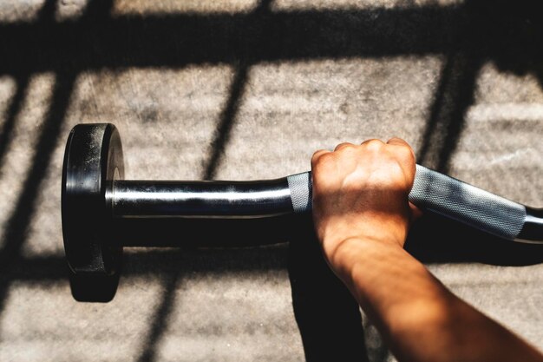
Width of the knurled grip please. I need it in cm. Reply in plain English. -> My estimate is 3.4 centimeters.
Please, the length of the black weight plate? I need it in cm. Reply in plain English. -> My estimate is 13.3 centimeters.
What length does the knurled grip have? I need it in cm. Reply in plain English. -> Best guess, 21.0 centimeters.
